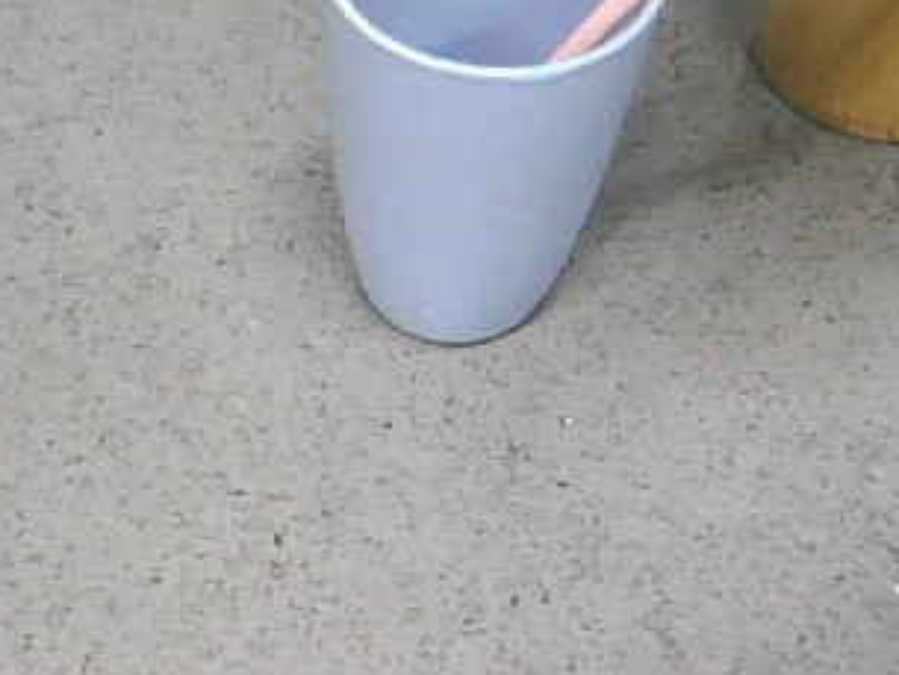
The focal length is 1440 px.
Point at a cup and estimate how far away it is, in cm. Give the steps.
Position in the image: (481, 148)
Edge pixels: (331, 122), (623, 122)
Apparent size = 623 - 331 = 292 px
Real size ≈ 6.9 cm
Depth = focal length · real size / apparent size = 1440 · 6.9 / 292 = 34.0 cm
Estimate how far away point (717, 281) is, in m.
0.419
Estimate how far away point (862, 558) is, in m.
0.367
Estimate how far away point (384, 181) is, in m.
0.352
